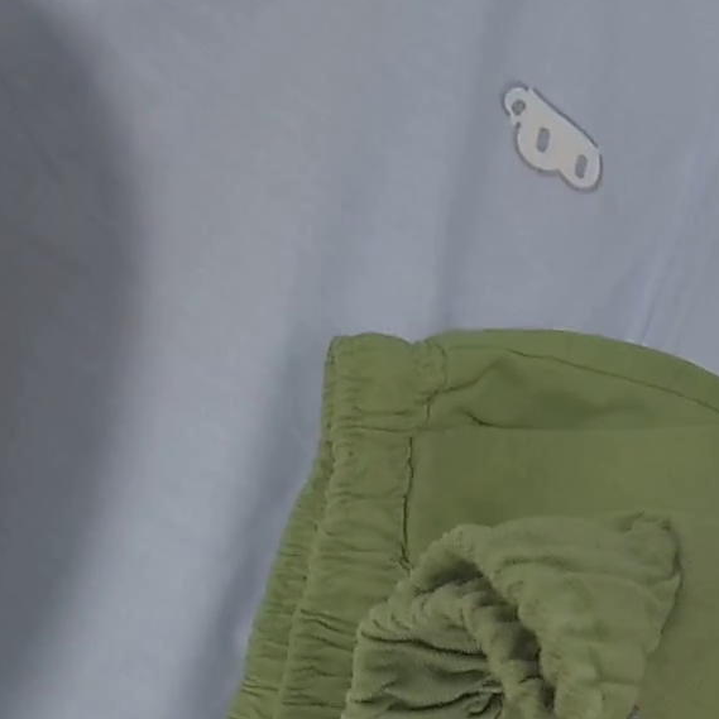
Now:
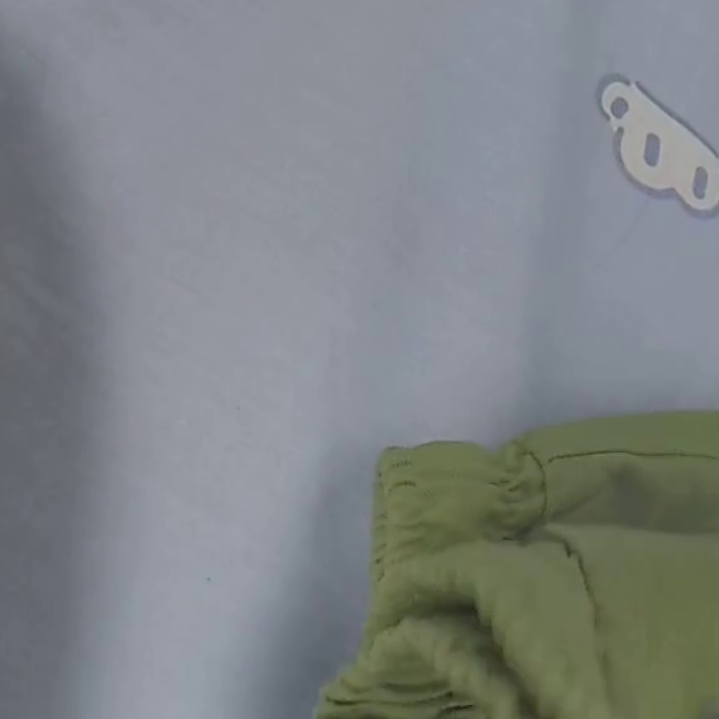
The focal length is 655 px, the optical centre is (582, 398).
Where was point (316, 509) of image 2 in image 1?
[284, 374]
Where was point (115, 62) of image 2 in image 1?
[151, 54]
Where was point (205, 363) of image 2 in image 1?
[212, 267]
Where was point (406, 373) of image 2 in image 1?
[351, 286]
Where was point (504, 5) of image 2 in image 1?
[434, 27]
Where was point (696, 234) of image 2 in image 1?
[577, 206]
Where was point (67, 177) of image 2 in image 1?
[117, 133]
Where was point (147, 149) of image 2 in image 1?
[174, 118]
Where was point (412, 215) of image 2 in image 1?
[360, 177]
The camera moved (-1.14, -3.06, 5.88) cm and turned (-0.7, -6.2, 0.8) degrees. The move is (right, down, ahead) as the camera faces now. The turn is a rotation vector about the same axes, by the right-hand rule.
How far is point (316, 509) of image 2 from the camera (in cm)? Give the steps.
Same point in image 1: (284, 374)
Lens distortion: too large to triangulate
Depth by eye: about 12.7 cm
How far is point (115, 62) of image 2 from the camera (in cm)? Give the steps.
Same point in image 1: (151, 54)
Lens distortion: too large to triangulate
Depth by eye: about 11.3 cm
